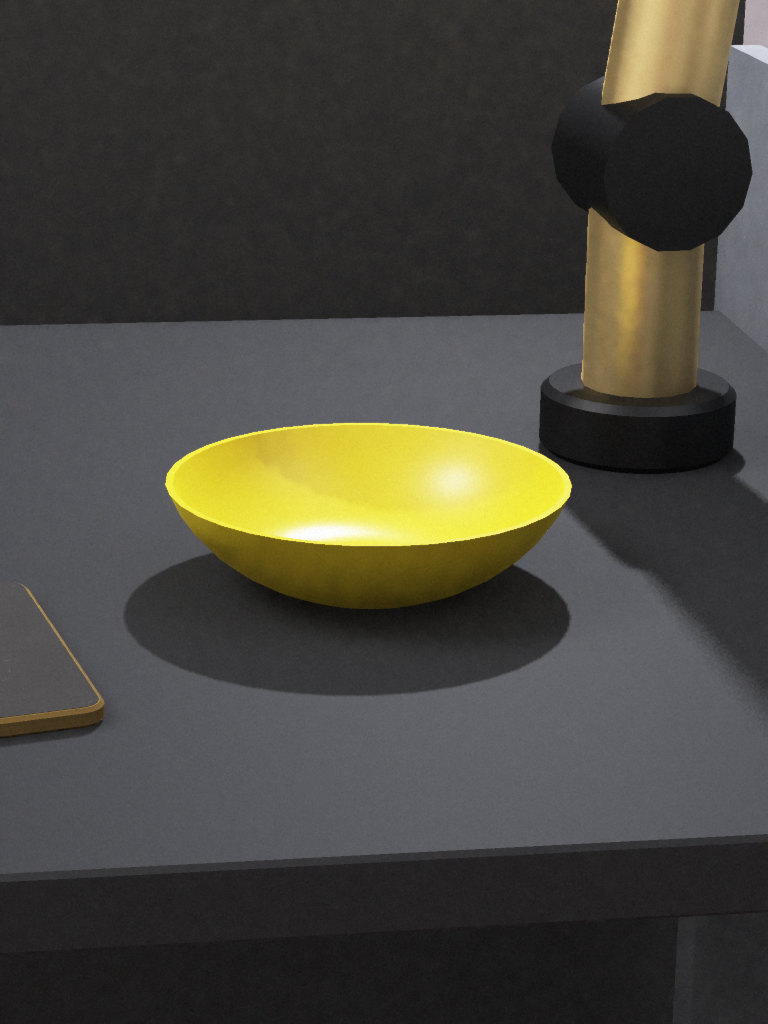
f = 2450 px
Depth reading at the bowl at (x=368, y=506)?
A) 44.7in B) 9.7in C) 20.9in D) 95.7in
A
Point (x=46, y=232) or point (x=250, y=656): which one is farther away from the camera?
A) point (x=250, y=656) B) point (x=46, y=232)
B
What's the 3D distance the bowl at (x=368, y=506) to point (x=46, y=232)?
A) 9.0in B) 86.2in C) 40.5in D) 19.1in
D
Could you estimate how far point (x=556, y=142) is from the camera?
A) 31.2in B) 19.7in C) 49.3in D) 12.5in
C
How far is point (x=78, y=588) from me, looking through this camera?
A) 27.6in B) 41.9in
B
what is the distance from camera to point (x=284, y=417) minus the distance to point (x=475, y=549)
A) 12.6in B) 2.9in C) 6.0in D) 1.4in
A
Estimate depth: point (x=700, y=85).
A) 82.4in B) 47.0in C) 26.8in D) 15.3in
B
